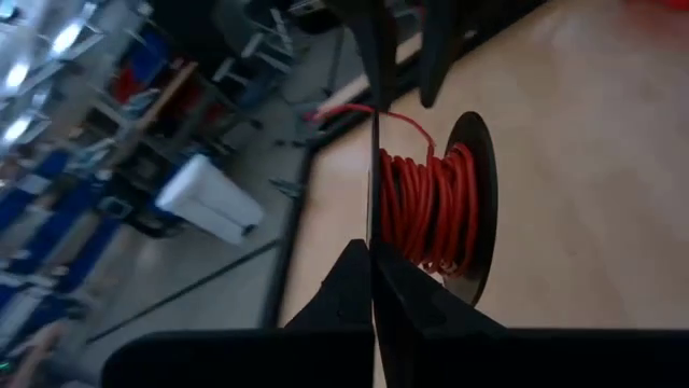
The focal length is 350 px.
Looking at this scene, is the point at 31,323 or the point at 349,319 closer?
the point at 349,319

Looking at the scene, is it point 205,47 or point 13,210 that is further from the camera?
point 13,210

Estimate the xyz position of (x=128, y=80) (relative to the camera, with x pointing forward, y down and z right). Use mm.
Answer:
(4168, -1409, -2635)

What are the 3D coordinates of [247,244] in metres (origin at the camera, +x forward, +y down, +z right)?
(2.515, 0.340, -0.720)

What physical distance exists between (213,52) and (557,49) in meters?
3.588

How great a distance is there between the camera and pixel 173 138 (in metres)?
3.325

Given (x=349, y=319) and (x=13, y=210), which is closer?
(x=349, y=319)

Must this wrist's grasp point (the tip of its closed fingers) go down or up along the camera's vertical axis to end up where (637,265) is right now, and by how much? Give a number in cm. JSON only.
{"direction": "down", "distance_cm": 2.4}

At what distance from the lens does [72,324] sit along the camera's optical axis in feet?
13.393

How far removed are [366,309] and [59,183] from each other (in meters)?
5.400

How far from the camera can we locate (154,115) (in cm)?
320.5

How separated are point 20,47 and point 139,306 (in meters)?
3.512

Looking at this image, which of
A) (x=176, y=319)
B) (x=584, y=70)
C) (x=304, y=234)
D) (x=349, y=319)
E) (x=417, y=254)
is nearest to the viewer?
(x=349, y=319)

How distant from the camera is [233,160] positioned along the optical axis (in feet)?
13.084

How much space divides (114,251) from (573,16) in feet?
17.272

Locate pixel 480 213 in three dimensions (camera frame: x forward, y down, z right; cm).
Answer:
(12.1, 0.6, 4.7)

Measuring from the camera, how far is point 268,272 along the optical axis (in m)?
2.093

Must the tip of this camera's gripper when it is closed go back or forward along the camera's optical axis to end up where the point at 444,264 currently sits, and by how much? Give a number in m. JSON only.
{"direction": "forward", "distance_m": 0.020}

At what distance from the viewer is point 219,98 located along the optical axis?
11.568ft

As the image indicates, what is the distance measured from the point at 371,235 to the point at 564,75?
0.348 metres

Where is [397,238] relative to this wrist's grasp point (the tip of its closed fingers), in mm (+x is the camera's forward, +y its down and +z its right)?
(12, -5, 8)

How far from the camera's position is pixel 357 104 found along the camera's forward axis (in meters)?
0.617

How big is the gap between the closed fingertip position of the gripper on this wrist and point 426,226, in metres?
0.025

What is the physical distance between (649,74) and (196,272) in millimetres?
3025

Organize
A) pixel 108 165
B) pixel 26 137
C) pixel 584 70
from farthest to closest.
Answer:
pixel 26 137 → pixel 108 165 → pixel 584 70

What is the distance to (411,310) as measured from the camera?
0.065m

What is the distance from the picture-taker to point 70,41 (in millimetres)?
4302
